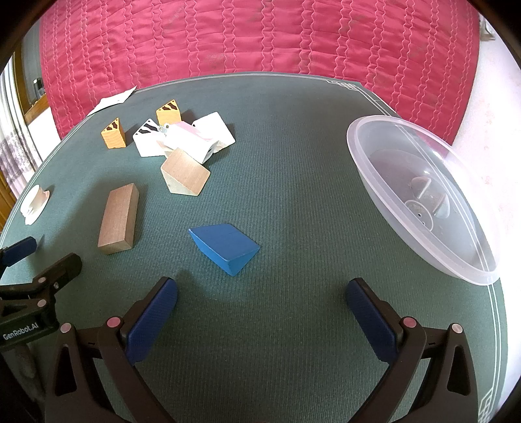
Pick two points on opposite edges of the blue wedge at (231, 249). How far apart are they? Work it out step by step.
Actual size ≈ 3.5 cm
Endpoints: (203, 226), (247, 263)
Size in the image = sqrt((247 - 203)^2 + (263 - 226)^2) = 57 px
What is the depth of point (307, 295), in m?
0.110
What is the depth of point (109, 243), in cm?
11.4
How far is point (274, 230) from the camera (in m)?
0.137
